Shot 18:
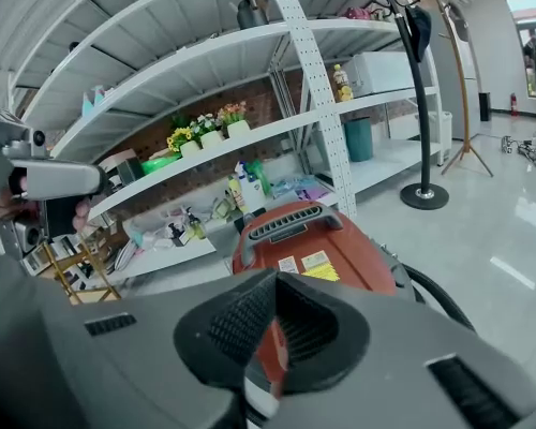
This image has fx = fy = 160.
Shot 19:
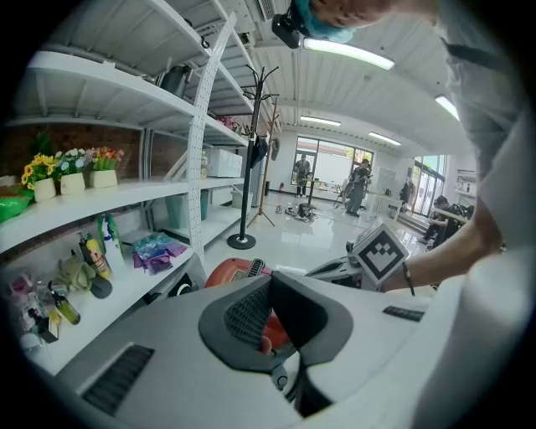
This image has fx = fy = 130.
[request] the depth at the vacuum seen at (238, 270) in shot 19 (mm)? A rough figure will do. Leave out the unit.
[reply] 331
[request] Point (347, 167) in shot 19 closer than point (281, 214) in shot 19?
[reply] no
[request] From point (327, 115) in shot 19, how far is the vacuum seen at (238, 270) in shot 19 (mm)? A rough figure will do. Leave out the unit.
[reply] 4651
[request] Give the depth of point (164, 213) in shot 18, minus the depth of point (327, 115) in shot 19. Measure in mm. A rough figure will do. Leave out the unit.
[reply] -1981
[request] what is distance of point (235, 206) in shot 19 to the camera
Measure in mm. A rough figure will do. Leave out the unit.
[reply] 1737
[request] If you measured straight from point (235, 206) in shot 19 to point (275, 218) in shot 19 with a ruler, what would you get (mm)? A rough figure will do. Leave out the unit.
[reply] 718
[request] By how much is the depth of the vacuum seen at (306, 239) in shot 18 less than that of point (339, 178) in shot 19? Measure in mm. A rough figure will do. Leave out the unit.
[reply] 4333
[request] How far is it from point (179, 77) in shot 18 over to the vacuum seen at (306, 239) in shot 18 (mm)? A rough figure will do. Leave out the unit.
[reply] 966
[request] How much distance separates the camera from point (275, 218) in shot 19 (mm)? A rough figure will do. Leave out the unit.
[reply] 2118
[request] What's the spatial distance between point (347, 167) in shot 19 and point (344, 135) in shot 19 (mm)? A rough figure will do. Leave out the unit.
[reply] 1309
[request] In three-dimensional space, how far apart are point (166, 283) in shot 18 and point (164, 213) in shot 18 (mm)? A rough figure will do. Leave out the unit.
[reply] 501
